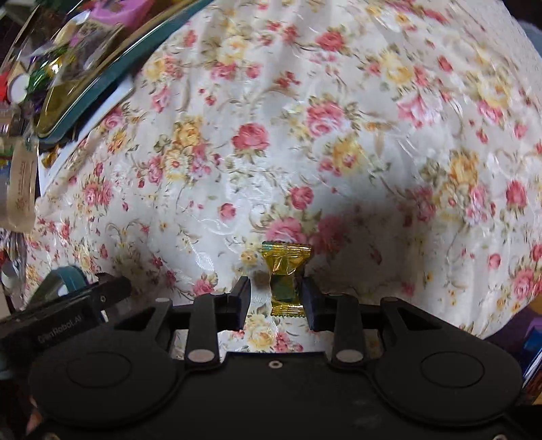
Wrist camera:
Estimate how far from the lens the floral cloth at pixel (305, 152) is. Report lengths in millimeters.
Roughly 169 mm.
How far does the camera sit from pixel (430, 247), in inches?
The camera is 5.9 in from pixel (430, 247).
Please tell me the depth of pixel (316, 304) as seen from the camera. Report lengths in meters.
I'd estimate 0.097 m.
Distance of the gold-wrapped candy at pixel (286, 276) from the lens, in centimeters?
That's 14.0 cm.
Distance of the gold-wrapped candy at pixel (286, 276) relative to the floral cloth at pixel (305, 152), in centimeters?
8.5 cm
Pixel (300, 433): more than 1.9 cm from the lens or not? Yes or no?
yes
